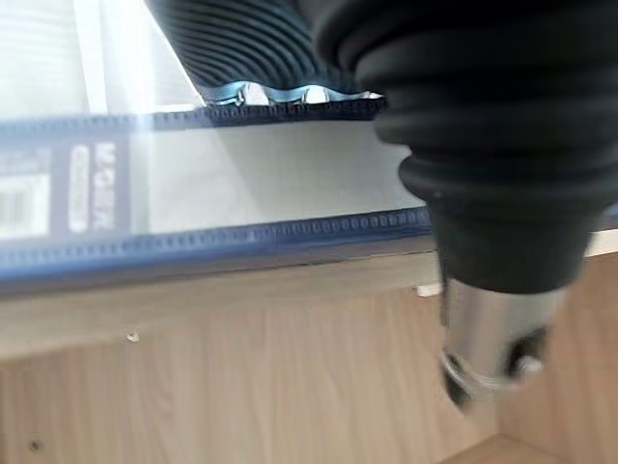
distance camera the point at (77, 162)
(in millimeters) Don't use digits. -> Ninety-six millimetres
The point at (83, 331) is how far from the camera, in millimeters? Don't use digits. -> One hundred sixteen millimetres
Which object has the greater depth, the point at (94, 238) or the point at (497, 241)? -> The point at (94, 238)
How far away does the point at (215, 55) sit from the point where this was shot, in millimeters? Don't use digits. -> Eighty-two millimetres
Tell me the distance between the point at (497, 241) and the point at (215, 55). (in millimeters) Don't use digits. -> Eighty-three millimetres
